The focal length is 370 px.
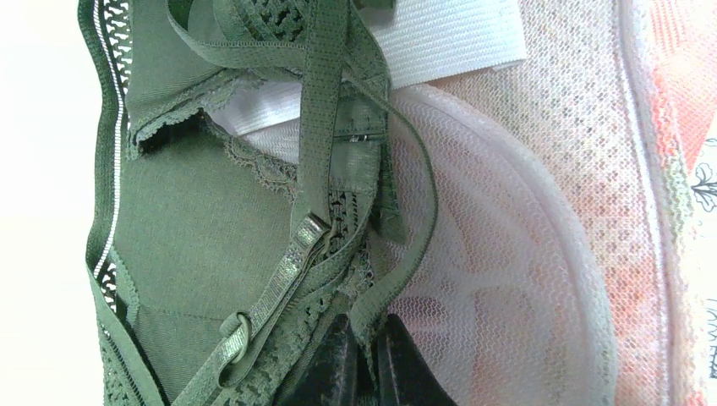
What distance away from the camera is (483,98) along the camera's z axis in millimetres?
93

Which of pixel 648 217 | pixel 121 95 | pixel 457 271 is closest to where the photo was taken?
pixel 648 217

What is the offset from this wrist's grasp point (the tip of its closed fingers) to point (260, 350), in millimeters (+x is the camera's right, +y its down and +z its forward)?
(-29, 7, 6)

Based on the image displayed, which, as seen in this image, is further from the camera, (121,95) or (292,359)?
(121,95)

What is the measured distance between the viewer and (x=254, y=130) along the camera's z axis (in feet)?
0.391

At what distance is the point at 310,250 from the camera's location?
9.4 centimetres

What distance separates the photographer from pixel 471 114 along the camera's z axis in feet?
0.303

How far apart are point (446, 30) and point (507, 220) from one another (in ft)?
0.164

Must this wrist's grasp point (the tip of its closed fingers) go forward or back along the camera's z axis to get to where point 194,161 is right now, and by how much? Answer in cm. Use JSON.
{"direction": "forward", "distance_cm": 2.6}

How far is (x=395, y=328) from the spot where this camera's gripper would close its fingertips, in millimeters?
17

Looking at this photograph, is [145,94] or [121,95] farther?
[121,95]

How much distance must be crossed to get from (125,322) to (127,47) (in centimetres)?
10.2

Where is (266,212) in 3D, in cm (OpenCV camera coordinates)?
(-2.8, 0.3, 11.1)

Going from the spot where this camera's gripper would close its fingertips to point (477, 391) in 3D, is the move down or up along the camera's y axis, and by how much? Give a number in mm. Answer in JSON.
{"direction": "down", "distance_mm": 22}

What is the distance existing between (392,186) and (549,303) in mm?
50

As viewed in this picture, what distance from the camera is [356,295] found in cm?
9.5

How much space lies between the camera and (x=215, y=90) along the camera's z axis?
10.2 cm

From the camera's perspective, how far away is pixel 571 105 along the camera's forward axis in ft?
0.286

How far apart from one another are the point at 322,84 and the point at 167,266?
0.087 metres

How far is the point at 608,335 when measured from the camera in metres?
0.086

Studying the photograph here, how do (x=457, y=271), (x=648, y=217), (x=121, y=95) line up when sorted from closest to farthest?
1. (x=648, y=217)
2. (x=457, y=271)
3. (x=121, y=95)

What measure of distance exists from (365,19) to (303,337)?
0.085 metres

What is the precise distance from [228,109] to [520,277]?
0.326 feet

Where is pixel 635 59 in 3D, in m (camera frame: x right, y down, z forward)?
(0.062, -0.032, 0.081)

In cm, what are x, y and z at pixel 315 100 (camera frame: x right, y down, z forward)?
(-1.0, -2.4, 8.5)

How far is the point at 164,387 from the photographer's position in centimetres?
12.3

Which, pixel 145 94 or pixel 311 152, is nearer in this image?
pixel 311 152
